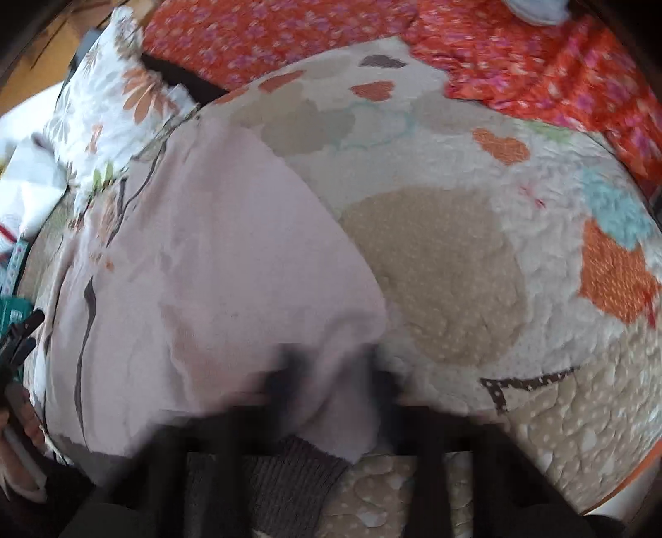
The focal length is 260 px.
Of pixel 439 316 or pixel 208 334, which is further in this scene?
pixel 208 334

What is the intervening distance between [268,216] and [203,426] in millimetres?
157

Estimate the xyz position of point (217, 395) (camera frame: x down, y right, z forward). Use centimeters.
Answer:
(6.7, -6.6, 13.3)

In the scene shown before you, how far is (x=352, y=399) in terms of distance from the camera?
0.389 feet

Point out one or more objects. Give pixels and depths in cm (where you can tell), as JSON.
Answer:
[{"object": "quilt", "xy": [455, 269], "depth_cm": 13.7}, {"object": "sweater", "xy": [215, 257], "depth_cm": 18.0}, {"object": "grey ribbed cuff", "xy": [290, 468]}]

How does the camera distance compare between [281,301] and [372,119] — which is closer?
[281,301]

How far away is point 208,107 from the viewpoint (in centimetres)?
35.4

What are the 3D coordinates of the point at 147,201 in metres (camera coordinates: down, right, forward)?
(-0.097, -0.206, 0.228)

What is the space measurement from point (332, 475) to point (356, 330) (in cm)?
8.0

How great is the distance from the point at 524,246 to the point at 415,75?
0.910 ft

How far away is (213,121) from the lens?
307mm

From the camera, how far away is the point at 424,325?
12.9 centimetres

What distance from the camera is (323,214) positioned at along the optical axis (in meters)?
0.176

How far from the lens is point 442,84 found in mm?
220

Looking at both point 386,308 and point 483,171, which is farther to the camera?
point 483,171

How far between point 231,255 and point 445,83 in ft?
1.057

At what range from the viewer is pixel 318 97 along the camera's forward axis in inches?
10.04

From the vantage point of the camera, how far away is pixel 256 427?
0.072 meters
